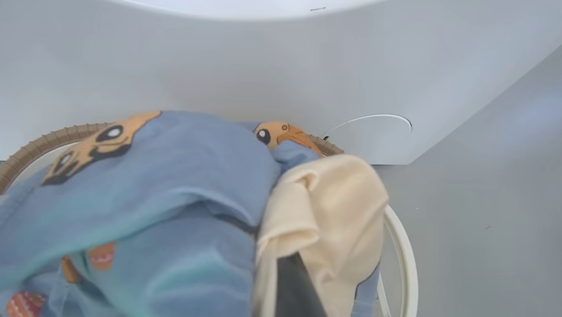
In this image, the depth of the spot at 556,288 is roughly 40.9 cm.
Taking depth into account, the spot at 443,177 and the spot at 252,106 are 32.3 cm apart.
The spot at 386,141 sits 35.0 cm from the camera.
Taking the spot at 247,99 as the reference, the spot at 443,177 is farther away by 20.4 cm.
